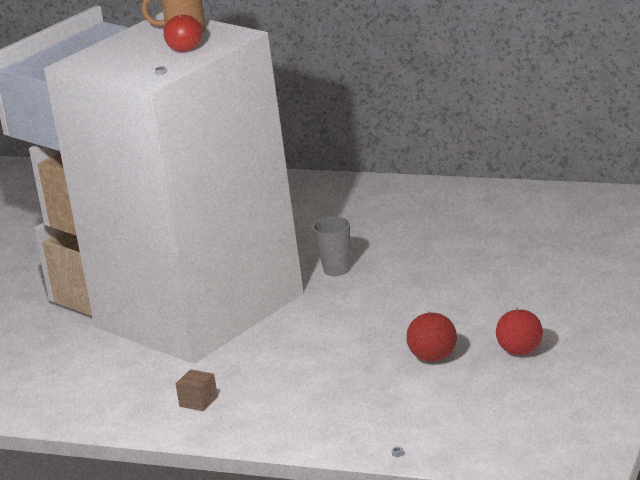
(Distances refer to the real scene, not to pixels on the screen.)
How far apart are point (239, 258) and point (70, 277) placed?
0.342 m

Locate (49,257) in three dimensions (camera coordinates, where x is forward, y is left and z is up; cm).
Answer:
(347.8, 48.7, -3.2)

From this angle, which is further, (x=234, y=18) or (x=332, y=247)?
(x=234, y=18)

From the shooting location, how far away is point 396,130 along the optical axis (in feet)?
12.546

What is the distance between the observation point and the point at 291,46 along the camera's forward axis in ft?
12.516

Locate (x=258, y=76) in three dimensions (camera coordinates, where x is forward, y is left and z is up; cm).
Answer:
(324.9, 10.3, 27.5)

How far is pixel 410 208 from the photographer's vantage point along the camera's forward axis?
3.723 m

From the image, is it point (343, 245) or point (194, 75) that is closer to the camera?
point (194, 75)

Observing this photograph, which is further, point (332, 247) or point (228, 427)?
point (332, 247)

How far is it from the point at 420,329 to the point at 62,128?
692 millimetres

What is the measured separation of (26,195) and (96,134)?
0.821 m

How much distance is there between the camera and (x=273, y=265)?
3.388 meters

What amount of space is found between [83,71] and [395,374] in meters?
0.717

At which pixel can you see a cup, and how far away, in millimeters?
(333,244), 3474 millimeters

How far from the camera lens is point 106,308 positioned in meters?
3.397

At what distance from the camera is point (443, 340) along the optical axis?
316.4 centimetres

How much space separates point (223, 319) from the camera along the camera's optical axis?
3.320m

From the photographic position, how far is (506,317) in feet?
10.405
